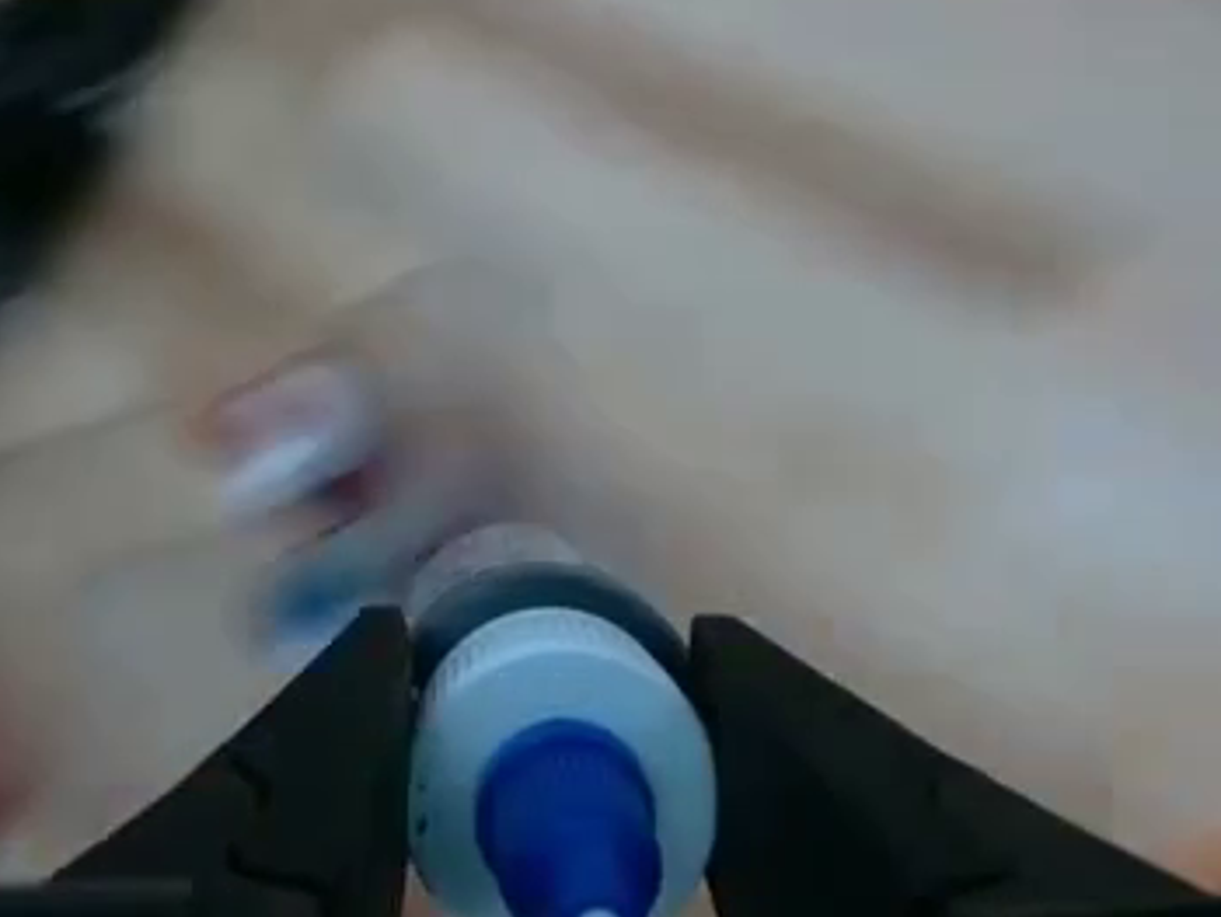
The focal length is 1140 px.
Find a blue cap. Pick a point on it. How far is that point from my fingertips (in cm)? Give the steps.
Where the fingertips would meet: at (556, 663), depth ≈ 10.9 cm
Blue cap: at (563, 814), depth ≈ 7.8 cm
Forward = object depth - fingertip depth = 7.8 - 10.9 = -3.1 cm
Right of the fingertips ≈ -0.2 cm
Down from the fingertips ≈ 0.5 cm
Distance = √(forward² + right² + down²) = √((-3.1)² + (-0.2)² + 0.5²) = 3.1 cm
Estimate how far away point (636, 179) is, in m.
0.37
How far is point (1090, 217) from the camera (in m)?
0.30
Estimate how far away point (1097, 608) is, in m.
0.28
